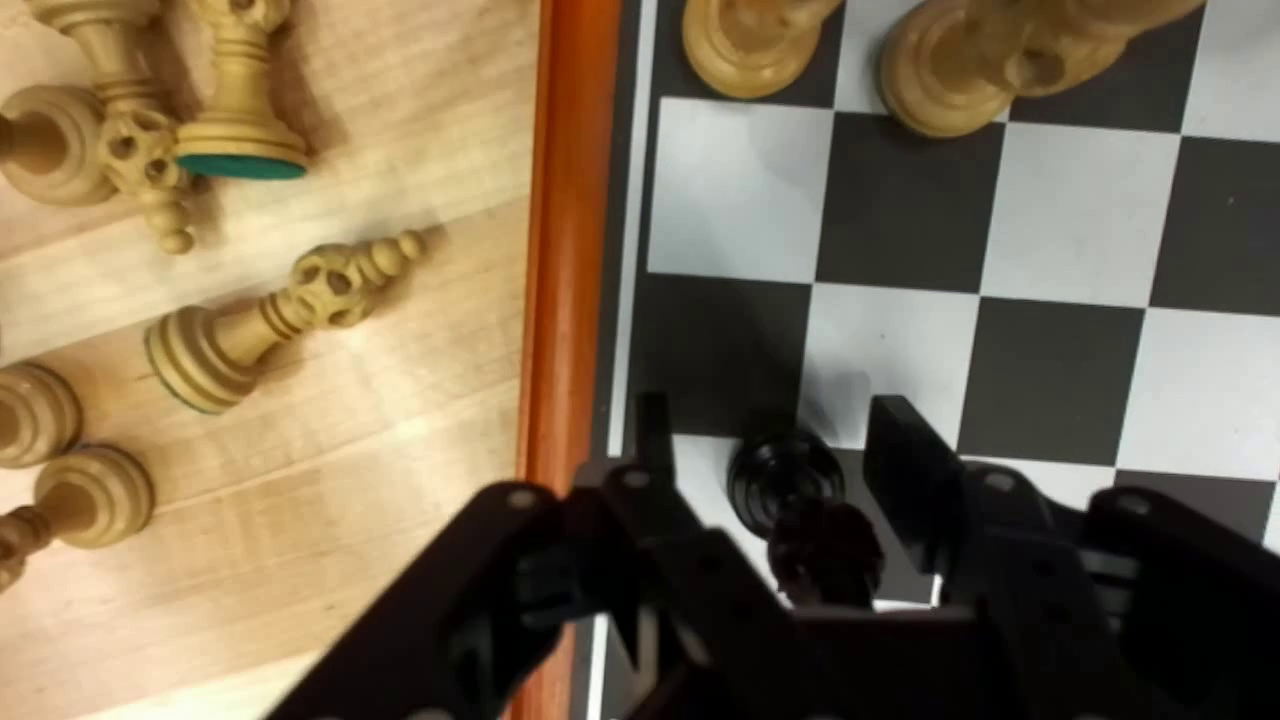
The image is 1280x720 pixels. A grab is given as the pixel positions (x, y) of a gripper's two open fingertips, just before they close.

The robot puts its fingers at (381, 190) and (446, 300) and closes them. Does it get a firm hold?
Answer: Yes

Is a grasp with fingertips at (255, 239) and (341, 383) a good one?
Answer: Yes

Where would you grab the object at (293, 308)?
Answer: [[268, 239], [368, 372]]

